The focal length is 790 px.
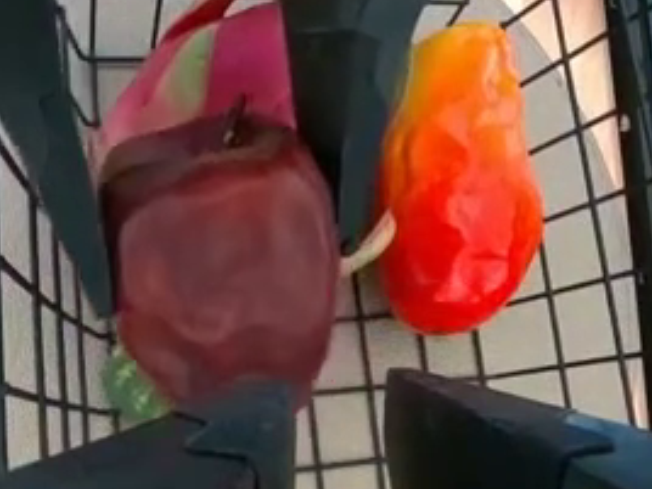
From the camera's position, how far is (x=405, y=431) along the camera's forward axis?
86 mm

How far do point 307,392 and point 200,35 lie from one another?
4.47 inches

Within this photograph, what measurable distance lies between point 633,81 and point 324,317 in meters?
0.297

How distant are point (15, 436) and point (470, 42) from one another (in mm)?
220

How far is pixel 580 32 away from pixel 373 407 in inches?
8.70

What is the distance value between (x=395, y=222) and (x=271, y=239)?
0.352 feet

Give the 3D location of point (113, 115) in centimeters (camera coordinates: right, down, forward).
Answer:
(-6.9, -4.1, 25.1)

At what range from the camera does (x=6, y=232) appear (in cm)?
28.8

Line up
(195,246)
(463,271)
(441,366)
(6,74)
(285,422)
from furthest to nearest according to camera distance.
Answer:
1. (441,366)
2. (463,271)
3. (195,246)
4. (6,74)
5. (285,422)

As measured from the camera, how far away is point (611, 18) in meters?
0.417

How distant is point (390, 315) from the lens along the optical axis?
329 mm

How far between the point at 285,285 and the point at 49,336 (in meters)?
0.149

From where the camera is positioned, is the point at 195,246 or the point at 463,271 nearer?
the point at 195,246

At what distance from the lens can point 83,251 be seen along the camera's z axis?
0.162 metres

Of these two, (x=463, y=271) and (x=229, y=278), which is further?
(x=463, y=271)

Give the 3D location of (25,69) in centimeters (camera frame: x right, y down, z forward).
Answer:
(-5.5, -3.2, 14.2)

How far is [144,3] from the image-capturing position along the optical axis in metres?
0.333

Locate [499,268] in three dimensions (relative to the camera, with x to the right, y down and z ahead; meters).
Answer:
(0.061, 0.009, 0.287)

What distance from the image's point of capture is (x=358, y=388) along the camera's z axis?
31.5cm

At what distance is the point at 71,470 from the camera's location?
2.38 inches

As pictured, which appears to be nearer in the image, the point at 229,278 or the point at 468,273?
the point at 229,278

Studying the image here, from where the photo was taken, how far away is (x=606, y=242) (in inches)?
14.72

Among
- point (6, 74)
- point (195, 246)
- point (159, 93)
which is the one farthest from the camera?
point (159, 93)
